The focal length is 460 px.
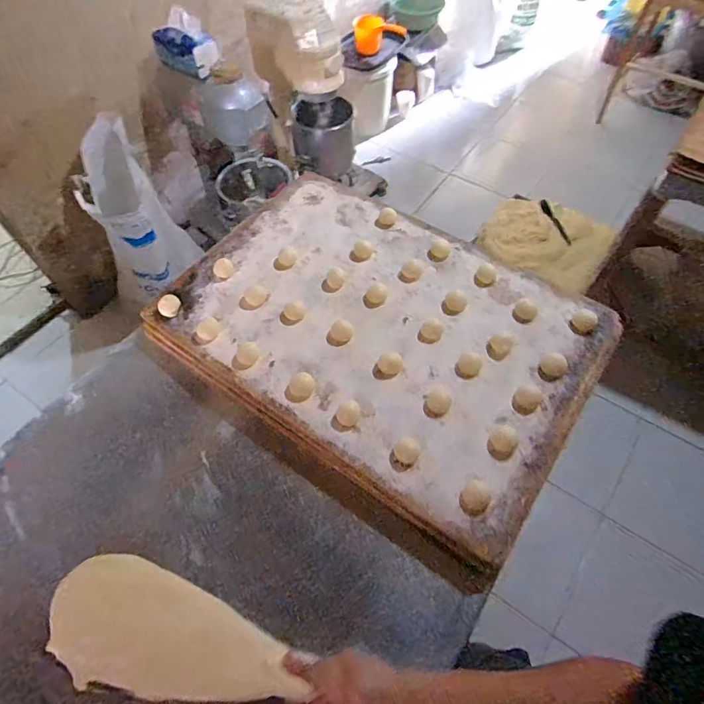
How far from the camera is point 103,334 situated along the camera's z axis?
1.810 metres

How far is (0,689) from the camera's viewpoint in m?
0.492

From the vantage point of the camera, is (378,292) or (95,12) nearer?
(378,292)

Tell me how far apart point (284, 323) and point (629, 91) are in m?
2.519

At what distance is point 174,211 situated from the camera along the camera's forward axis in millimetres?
1933

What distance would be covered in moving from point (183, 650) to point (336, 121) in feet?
5.945

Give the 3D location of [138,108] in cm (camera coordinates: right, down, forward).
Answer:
(-75.7, -86.2, 162.6)

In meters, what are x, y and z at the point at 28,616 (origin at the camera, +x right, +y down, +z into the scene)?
(-0.371, 0.303, 0.526)

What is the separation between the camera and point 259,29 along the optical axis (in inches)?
63.87

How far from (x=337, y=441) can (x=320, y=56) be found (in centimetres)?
156.7

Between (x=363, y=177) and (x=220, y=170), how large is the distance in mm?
698

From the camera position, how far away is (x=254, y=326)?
0.690m

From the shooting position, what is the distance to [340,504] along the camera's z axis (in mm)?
591

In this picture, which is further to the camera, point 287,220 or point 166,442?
point 287,220

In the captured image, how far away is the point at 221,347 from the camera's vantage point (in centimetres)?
66.6

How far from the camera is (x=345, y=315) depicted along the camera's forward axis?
27.64 inches

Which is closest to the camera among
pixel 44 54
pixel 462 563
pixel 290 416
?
pixel 462 563

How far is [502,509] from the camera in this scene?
546 millimetres

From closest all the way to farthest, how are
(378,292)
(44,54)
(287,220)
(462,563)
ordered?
(462,563), (378,292), (287,220), (44,54)

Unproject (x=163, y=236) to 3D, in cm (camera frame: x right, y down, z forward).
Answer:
(-63.3, -38.8, 154.3)

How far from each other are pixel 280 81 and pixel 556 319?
61.23 inches

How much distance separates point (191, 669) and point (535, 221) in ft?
6.295

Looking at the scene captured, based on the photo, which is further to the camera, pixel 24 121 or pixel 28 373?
pixel 28 373
